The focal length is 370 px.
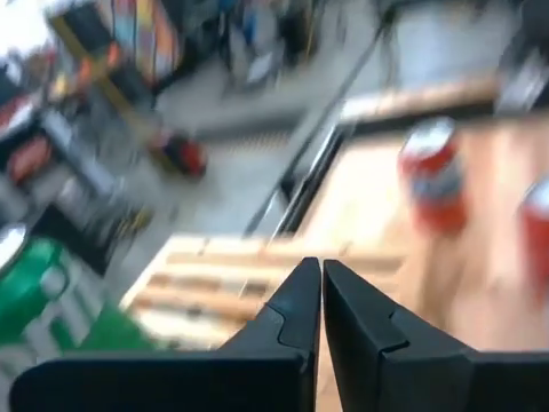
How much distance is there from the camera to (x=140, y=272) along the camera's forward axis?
7.743ft

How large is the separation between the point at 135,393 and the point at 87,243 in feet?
9.11

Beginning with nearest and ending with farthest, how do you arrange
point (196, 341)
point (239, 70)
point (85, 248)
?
point (196, 341) → point (85, 248) → point (239, 70)

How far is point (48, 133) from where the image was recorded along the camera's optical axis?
302.8 centimetres

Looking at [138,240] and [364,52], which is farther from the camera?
[364,52]

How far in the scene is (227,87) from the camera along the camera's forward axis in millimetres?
4869

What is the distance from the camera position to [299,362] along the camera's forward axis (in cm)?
3.4

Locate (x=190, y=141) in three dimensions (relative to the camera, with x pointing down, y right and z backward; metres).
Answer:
(-0.524, -0.679, -3.036)

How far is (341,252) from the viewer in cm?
26.0

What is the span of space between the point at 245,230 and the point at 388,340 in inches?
86.14

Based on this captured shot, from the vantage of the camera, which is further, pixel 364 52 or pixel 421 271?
pixel 364 52

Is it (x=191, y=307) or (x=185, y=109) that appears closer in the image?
(x=191, y=307)

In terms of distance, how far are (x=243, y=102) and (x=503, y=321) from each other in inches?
160.73

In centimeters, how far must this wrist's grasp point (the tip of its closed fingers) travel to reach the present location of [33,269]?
13.7

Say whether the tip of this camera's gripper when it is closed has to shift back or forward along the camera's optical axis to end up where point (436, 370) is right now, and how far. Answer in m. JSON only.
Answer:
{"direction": "back", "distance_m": 0.068}

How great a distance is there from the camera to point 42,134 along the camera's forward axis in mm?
3024

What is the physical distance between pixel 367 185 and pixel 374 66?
312.1 cm

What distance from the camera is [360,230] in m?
0.52

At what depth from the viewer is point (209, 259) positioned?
322 mm

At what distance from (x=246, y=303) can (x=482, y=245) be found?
30.1 centimetres

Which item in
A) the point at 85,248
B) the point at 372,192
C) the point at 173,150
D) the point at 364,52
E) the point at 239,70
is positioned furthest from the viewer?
the point at 239,70

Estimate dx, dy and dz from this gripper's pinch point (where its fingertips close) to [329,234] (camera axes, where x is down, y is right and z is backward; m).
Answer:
(0.021, 0.068, -0.435)

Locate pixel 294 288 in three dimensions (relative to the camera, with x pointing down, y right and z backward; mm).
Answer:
(19, 5, -83)

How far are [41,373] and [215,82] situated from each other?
558.6 centimetres

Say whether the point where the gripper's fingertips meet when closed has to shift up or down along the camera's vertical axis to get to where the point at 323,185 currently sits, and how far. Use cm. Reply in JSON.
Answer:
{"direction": "up", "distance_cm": 5.5}

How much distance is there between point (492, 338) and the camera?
33.3 centimetres

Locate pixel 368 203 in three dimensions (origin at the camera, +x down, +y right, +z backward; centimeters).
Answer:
(-0.4, 14.4, -55.9)
